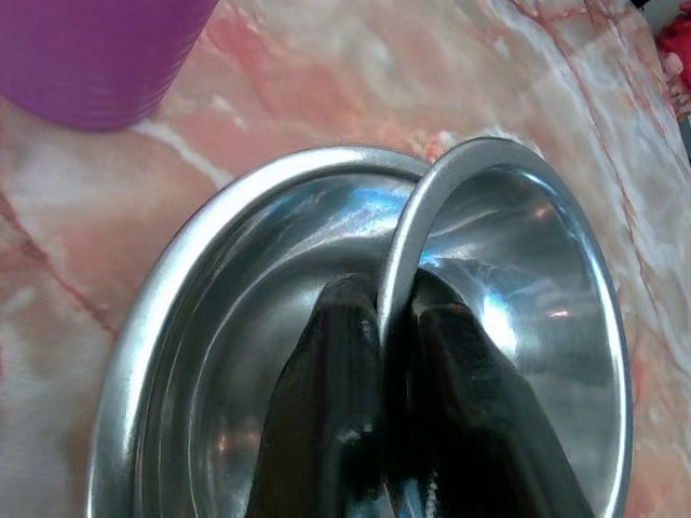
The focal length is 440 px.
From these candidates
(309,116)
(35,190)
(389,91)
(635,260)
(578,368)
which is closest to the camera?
(35,190)

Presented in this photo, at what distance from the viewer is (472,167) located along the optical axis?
105mm

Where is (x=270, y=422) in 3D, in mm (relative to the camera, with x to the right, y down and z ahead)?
(-12, 24, 64)

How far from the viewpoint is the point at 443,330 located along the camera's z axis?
0.070 m

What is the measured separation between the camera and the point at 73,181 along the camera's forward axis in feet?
0.428

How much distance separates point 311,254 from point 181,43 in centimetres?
7.6

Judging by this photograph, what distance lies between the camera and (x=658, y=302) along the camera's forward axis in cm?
33.3

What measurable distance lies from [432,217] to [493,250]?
0.068m

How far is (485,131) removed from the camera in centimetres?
27.4

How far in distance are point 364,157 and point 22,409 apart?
12.1cm

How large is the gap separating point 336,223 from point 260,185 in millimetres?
38

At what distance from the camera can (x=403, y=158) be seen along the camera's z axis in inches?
6.61

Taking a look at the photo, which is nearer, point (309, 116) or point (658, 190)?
point (309, 116)

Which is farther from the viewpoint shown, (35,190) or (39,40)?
(35,190)

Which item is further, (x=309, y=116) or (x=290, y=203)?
(x=309, y=116)

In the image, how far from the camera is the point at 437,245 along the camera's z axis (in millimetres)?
141

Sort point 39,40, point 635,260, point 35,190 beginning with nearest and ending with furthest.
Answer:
point 39,40 < point 35,190 < point 635,260

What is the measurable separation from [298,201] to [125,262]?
2.20 inches

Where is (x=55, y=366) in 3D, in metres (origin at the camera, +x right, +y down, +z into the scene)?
(-0.075, 0.027, 0.110)

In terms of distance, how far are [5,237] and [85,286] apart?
2.3cm

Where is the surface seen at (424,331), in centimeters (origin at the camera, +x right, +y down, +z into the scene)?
(1.2, 1.2, 7.2)

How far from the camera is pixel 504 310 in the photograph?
0.162m

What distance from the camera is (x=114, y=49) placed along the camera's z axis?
0.333 feet
